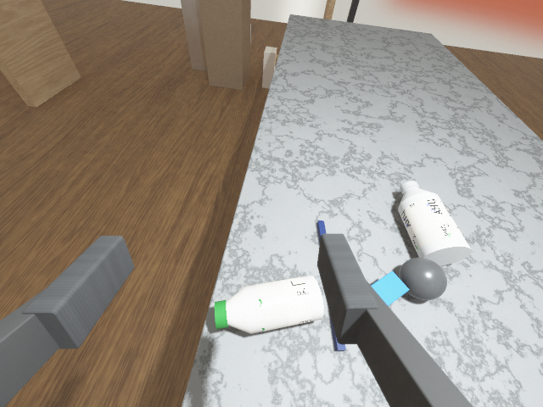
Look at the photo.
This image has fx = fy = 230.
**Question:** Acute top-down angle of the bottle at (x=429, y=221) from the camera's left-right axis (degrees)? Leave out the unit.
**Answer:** 89

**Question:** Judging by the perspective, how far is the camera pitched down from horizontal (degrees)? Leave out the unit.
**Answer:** 51

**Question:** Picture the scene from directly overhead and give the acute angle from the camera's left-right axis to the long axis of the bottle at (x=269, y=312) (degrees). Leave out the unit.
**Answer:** 11

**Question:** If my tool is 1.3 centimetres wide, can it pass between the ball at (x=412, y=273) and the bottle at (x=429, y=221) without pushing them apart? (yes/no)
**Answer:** No.

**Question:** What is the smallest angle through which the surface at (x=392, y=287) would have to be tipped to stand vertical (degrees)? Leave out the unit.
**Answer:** 90

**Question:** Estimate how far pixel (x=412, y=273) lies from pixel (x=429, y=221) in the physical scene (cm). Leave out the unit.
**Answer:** 9.3

